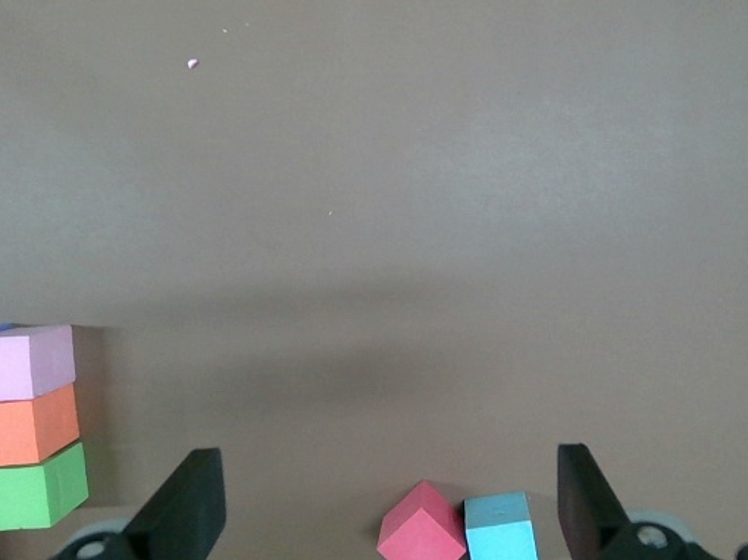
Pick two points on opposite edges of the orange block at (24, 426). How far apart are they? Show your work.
Physical size ≈ 5.9 cm
Opposite edges: (19, 401), (32, 463)
Size in the image = √((32 − 19)² + (463 − 401)²) = 63 px
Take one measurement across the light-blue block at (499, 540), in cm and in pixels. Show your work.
Physical size ≈ 6.0 cm
Opposite edges: (469, 545), (533, 535)
Size in the image = √((533 − 469)² + (545 − 535)²) = 65 px
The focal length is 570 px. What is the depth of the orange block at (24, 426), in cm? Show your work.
Distance = focal length × physical size / size in the image = 570 × 5.9 / 63 = 53.4 cm
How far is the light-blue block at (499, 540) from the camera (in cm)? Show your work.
Distance = focal length × physical size / size in the image = 570 × 6.0 / 65 = 52.6 cm
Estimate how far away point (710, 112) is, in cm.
54.4
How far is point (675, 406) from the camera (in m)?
0.56
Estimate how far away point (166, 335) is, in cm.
57.6
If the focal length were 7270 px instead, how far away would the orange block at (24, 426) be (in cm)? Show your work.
Distance = focal length × physical size / size in the image = 7270 × 5.9 / 63 = 680.8 cm
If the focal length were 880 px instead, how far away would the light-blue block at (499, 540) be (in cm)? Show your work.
Distance = focal length × physical size / size in the image = 880 × 6.0 / 65 = 81.2 cm
